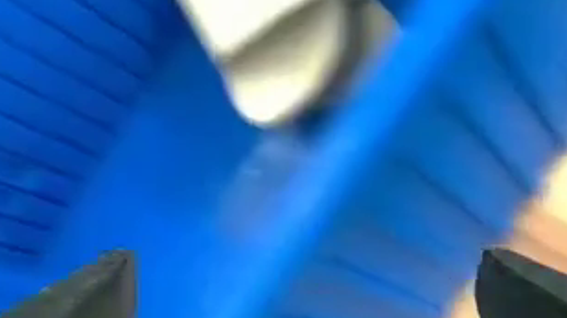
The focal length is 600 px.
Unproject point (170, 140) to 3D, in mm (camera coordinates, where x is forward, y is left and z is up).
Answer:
(578, 111, 18)

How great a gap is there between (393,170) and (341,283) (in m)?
0.06

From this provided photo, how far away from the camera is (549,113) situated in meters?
0.31

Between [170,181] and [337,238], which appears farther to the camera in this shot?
[170,181]

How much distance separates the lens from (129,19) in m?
0.57

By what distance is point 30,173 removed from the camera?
0.58 meters

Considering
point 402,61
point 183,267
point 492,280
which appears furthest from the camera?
point 183,267

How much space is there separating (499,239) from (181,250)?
272 mm

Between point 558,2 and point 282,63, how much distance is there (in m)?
0.21

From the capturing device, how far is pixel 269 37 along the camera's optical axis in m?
0.44

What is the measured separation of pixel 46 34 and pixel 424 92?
413 mm

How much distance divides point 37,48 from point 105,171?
15.1 centimetres

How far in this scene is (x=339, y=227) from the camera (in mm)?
234

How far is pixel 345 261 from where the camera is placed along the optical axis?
25.2 centimetres

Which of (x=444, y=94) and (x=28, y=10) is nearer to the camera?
(x=444, y=94)

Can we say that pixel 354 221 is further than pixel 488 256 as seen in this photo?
Yes

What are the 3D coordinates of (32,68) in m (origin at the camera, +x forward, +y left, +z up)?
(0.534, 0.230, 0.082)

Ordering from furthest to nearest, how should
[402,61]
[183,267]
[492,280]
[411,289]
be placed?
[183,267] > [411,289] > [402,61] > [492,280]

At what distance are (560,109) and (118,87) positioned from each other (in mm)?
419

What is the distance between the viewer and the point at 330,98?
458mm

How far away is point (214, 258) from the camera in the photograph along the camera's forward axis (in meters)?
0.49

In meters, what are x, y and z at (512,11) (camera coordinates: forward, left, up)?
(0.240, -0.090, 0.058)

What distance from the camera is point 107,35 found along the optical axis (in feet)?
1.85
